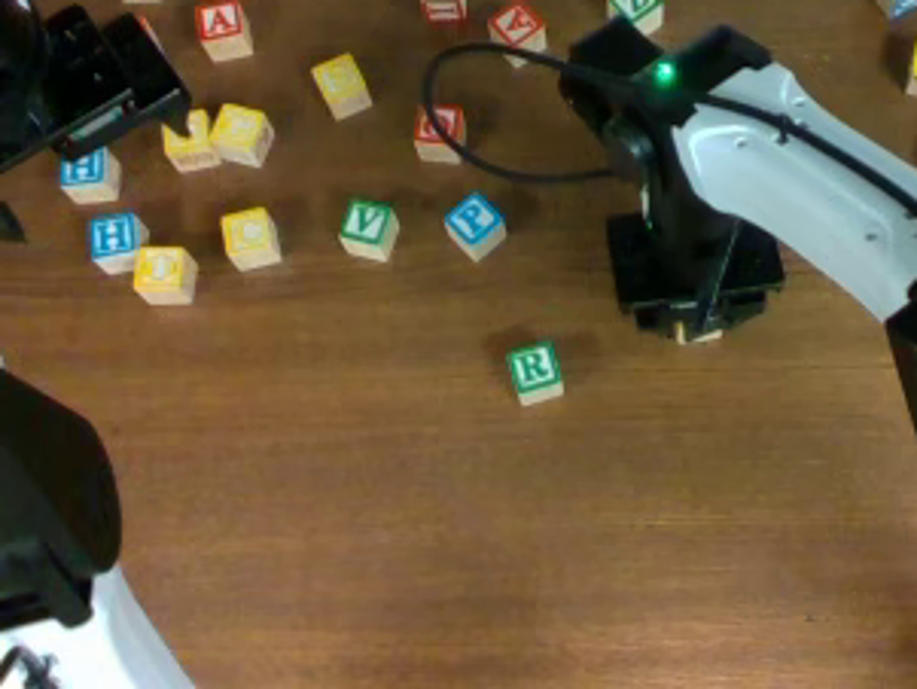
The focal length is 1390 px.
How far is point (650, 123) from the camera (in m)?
0.680
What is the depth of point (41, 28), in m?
0.671
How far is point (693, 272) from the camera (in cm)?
80.5
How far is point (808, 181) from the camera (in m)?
0.597
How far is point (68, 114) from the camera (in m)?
0.693
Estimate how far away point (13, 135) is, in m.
0.679
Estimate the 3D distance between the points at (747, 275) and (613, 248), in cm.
8.2
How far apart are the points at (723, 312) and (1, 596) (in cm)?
44.3
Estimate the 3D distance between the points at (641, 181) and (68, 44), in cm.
30.2
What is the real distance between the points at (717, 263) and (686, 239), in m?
0.034
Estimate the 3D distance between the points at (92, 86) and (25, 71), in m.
0.048
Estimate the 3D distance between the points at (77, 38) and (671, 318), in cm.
36.5
